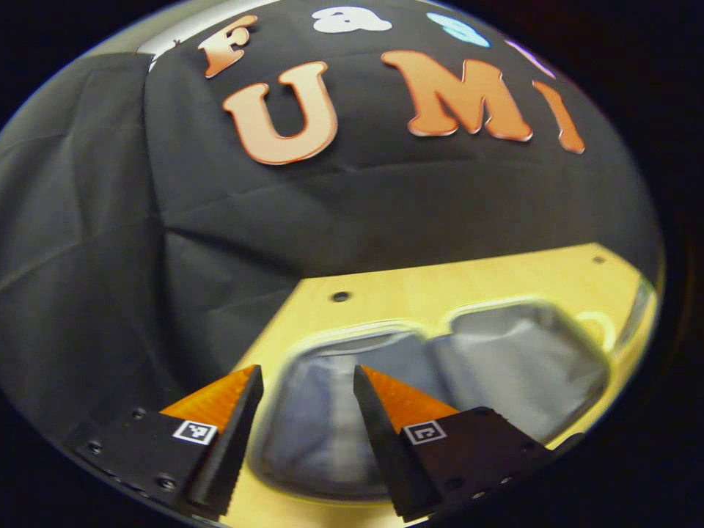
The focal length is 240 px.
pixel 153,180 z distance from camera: 463mm.
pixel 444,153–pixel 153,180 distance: 806mm.
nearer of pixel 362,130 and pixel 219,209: Pixel 362,130.
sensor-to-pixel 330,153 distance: 493mm.
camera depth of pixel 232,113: 410mm.
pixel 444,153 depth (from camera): 462mm.
